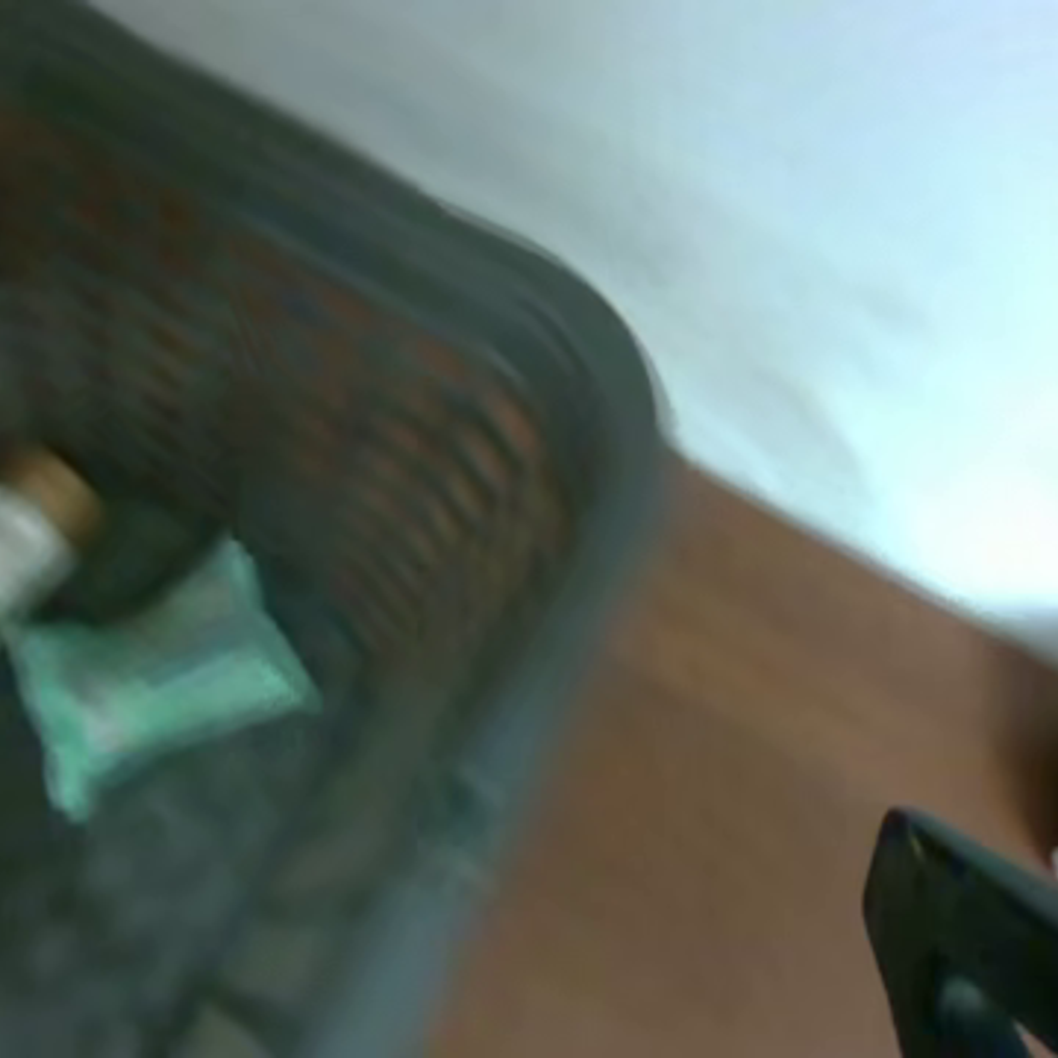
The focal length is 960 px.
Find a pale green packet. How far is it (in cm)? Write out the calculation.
Location: (145, 686)
Edges: (38, 731), (268, 619)
Apparent span = √((268 − 38)² + (731 − 619)²) = 256 px
Real span ≈ 11.8 cm
Distance = focal length × real span / apparent span = 960 × 11.8 / 256 = 44.2 cm
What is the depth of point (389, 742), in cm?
36.1
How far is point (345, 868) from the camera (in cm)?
29.4
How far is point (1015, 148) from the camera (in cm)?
39.1
